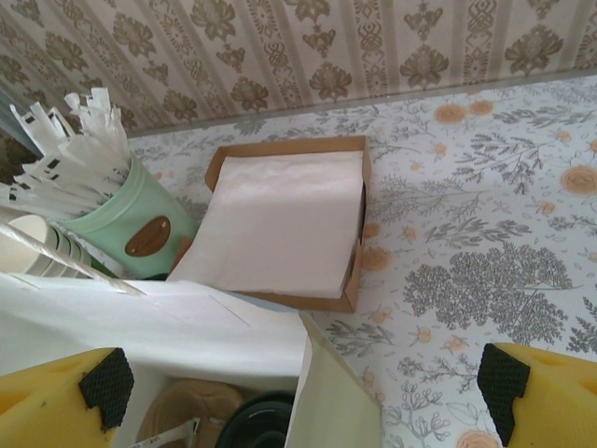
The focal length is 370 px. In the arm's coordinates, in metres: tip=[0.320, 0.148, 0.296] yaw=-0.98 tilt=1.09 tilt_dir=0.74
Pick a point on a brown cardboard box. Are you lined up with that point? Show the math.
Brown cardboard box: pixel (345, 303)
Going straight down, the gripper lands: below the picture
Error right in the picture ≈ -0.030 m
Error up in the picture ≈ 0.126 m
Picture right, in the arm's axes = (cos(yaw), sin(yaw)) = (cos(-0.98), sin(-0.98)) = (0.557, -0.830)
Picture up, in the arm's axes = (-sin(yaw), cos(yaw)) = (0.830, 0.557)
Move = error right · picture right + error up · picture up = -0.030 · (0.557, -0.830) + 0.126 · (0.830, 0.557) = (0.088, 0.095) m
Target = tip + move = (0.320, 0.148) + (0.088, 0.095) = (0.408, 0.243) m
Length of the move = √(0.088² + 0.095²) = 0.129 m
Lined up (within 0.02 m)? 0.129 ≥ 0.02, so no
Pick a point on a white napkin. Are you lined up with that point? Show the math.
White napkin: pixel (278, 231)
Going straight down, the gripper lands: below the picture
Error right in the picture ≈ -0.096 m
Error up in the picture ≈ 0.216 m
Picture right, in the arm's axes = (cos(yaw), sin(yaw)) = (cos(-0.98), sin(-0.98)) = (0.557, -0.830)
Picture up, in the arm's axes = (-sin(yaw), cos(yaw)) = (0.830, 0.557)
Move = error right · picture right + error up · picture up = -0.096 · (0.557, -0.830) + 0.216 · (0.830, 0.557) = (0.126, 0.200) m
Target = tip + move = (0.320, 0.148) + (0.126, 0.200) = (0.446, 0.348) m
Length of the move = √(0.126² + 0.200²) = 0.236 m
Lined up (within 0.02 m)? 0.236 ≥ 0.02, so no
